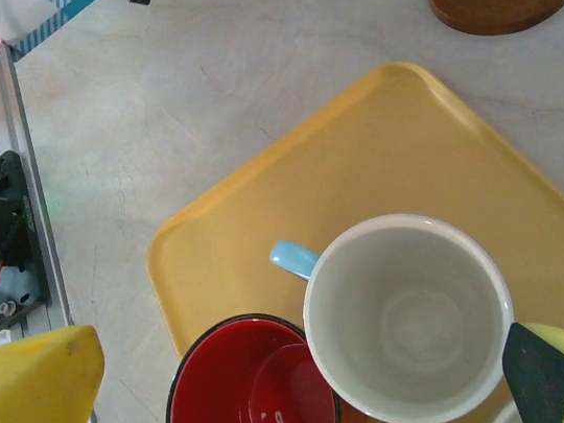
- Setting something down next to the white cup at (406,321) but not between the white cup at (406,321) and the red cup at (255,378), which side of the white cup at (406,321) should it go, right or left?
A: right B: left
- A
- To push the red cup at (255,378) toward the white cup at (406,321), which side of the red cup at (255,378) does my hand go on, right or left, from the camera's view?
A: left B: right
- A
